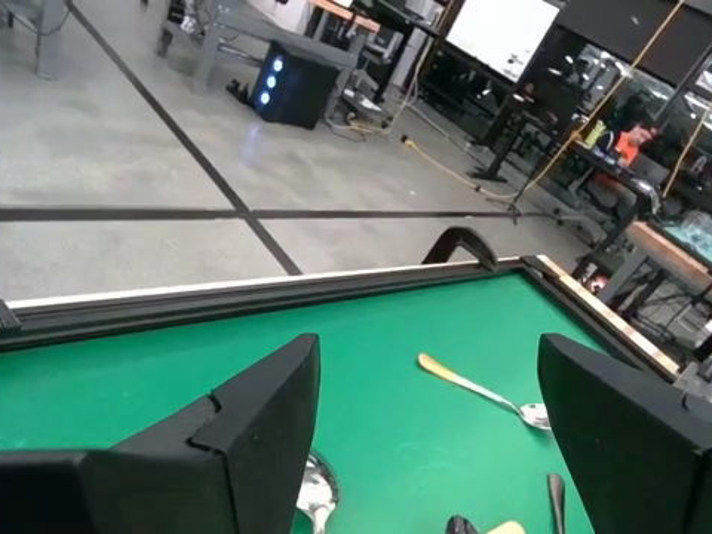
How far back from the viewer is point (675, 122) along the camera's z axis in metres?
4.073

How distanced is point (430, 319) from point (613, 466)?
0.468 meters

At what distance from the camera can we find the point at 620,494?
0.073m

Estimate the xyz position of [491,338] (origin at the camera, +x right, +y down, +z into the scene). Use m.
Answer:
(0.163, 0.086, 0.566)

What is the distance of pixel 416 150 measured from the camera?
4.300m

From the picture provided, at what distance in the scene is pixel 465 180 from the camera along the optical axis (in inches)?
165.46

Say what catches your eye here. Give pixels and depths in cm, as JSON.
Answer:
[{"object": "orange-handled spoon", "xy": [482, 389], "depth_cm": 47.3}]

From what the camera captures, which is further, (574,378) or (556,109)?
(556,109)

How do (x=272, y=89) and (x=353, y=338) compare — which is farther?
(x=272, y=89)

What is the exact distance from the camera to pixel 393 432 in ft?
1.241

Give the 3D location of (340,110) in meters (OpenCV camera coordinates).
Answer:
(-0.121, -1.299, 4.018)

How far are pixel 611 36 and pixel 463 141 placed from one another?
1.689 meters

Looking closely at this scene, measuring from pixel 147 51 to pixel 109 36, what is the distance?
0.758ft

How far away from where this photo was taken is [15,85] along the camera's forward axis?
2.219m

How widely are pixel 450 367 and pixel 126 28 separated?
153.77 inches

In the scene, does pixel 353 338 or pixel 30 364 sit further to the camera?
pixel 353 338

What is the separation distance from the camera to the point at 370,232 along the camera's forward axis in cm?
258.4

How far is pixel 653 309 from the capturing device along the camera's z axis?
110.64 inches
